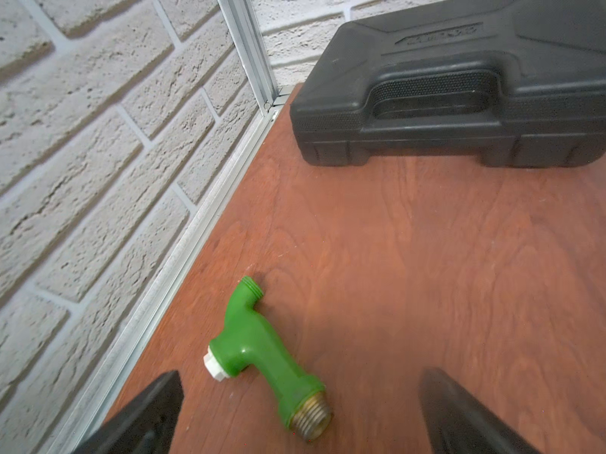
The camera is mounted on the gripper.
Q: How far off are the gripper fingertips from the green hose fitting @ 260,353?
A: 7.5 cm
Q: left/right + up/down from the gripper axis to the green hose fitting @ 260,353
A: left 2.7 cm, then down 4.8 cm
